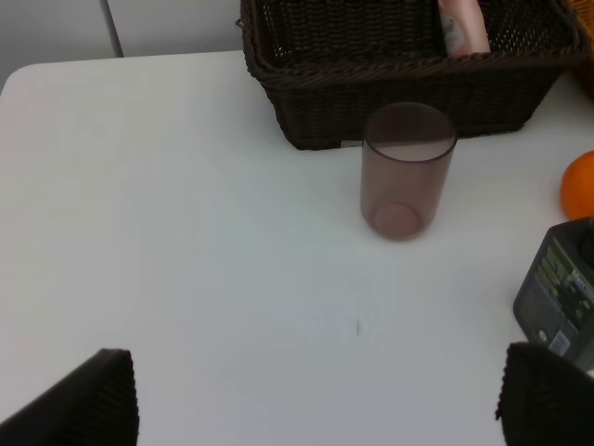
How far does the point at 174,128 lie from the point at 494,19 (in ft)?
1.236

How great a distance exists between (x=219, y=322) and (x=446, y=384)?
0.564 feet

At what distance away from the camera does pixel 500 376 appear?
15.71 inches

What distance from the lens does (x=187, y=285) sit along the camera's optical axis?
0.457 meters

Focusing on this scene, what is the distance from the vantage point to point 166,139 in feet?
1.891

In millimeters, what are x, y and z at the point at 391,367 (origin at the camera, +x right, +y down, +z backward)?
(68, 105, -406)

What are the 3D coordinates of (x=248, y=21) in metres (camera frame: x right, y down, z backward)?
(-0.046, -0.190, -0.542)

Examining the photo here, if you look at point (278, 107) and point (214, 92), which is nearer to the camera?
point (278, 107)

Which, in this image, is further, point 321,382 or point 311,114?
point 311,114

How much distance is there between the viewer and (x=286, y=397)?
1.291 feet

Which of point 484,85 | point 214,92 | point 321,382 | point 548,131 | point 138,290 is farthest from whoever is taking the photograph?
point 214,92

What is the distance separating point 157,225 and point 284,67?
0.249 meters

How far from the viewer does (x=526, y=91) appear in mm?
511

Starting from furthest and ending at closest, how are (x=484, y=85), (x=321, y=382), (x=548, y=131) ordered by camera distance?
(x=548, y=131) > (x=484, y=85) > (x=321, y=382)

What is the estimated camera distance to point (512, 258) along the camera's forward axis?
46.6 centimetres

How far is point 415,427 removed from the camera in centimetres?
37.7

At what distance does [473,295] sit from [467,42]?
0.275 metres

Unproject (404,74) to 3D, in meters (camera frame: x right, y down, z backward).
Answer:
(0.089, -0.121, -0.469)

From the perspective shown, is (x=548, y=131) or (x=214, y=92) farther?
(x=214, y=92)

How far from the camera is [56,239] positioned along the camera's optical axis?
493mm

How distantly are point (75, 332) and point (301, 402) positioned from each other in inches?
7.11

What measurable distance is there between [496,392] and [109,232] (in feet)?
1.103

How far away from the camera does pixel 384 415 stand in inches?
15.08
